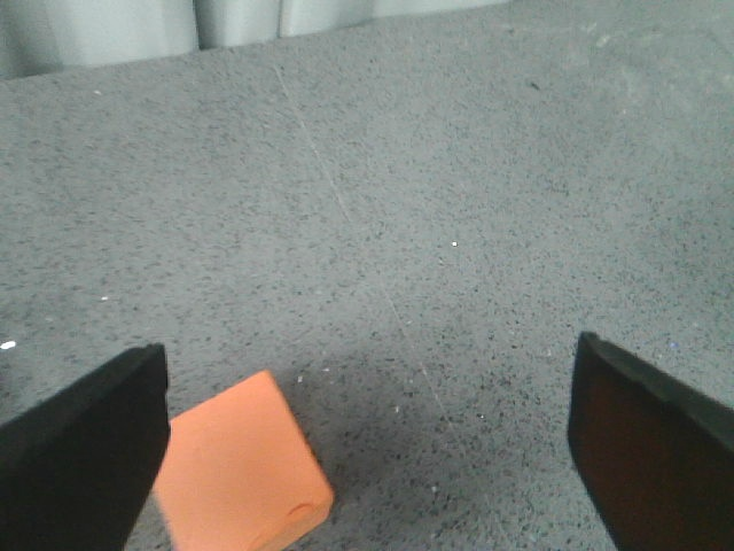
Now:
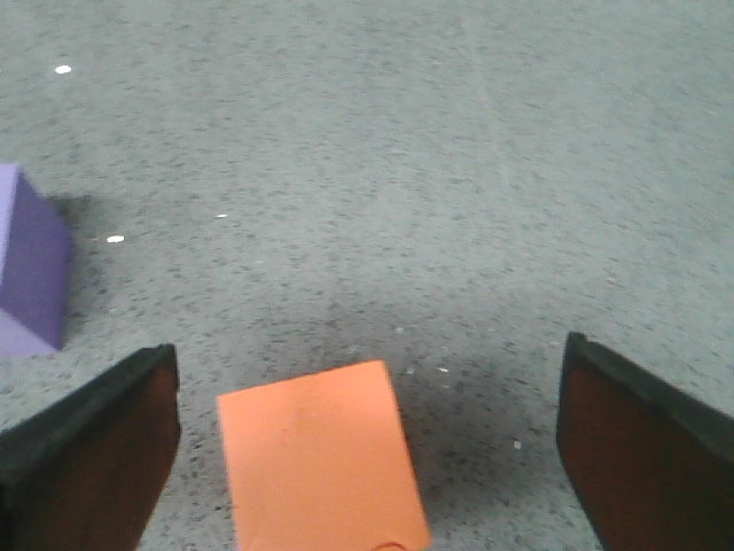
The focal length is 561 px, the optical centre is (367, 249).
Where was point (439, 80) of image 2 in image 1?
[272, 140]
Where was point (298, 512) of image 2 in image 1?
[220, 500]
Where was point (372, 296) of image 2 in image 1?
[255, 328]
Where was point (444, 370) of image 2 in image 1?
[327, 369]
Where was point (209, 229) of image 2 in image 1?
[97, 310]
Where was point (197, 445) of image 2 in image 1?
hidden
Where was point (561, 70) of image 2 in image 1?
[369, 110]
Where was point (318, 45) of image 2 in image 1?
[160, 132]
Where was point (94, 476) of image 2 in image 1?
on the gripper
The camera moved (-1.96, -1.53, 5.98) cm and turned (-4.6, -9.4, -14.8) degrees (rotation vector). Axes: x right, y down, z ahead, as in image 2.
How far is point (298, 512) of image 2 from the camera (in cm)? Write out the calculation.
In image 1: (220, 500)
Lens distortion: small
Corrected for the turn = (220, 500) rotated by (4.6, 9.4, 14.8) degrees = (268, 409)
Disparity in y = 409 - 512 = -103 px
Pixels from centre = 409 - 249 = 160 px
Depth = (focal length · move down - pixels from centre · move ahead) / disparity = (561 · (-1.53) - 160 · 5.98) / (-103) = (-858.33 - 956.8) / (-103) = -1815.13 / (-103) = 17.6 cm
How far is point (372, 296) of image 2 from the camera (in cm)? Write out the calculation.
In image 1: (255, 328)
Lens distortion: small
Corrected for the turn = (255, 328) rotated by (4.6, 9.4, 14.8) degrees = (338, 263)
Disparity in x = 338 - 372 = -34 px
Pixels from centre = 338 - 367 = -29 px
Depth = (focal length · move right - pixels from centre · move ahead) / disparity = (561 · (-1.96) - (-29) · 5.98) / (-34) = (-1099.56 - (-173.42)) / (-34) = -926.14 / (-34) = 27.2 cm
